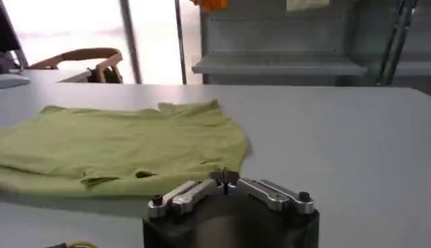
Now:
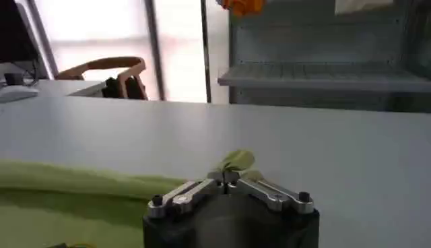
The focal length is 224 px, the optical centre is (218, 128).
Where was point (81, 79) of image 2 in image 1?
[56, 69]
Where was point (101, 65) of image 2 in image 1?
[76, 56]
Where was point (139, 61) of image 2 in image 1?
[116, 53]
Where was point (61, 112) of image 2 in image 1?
[61, 94]
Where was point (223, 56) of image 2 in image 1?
[195, 47]
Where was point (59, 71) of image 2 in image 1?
[30, 61]
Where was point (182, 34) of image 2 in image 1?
[156, 26]
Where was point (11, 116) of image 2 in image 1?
[17, 99]
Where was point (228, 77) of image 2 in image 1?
[201, 66]
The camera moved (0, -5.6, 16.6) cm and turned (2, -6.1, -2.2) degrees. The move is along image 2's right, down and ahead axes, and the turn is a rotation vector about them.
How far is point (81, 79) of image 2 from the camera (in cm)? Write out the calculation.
In image 1: (56, 69)
Lens distortion: small
Without the rotation = (56, 69) rotated by (-2, 6.1, 2.2) degrees = (93, 76)
Parallax in x = 93 - 81 = 12 px
Pixels from centre = 93 - 218 = -125 px
Depth = (focal length × move right - pixels from centre × move ahead) / parallax = (224 × 0 - (-125) × 16.6) / 12 = (0 - (-2075)) / 12 = 2075 / 12 = 172.9 cm
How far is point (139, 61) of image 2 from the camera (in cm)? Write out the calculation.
In image 1: (116, 53)
Lens distortion: small
Without the rotation = (116, 53) rotated by (-2, 6.1, 2.2) degrees = (147, 61)
Parallax in x = 147 - 139 = 8 px, too small to triangulate
Depth by eye ≈ 179.9 cm
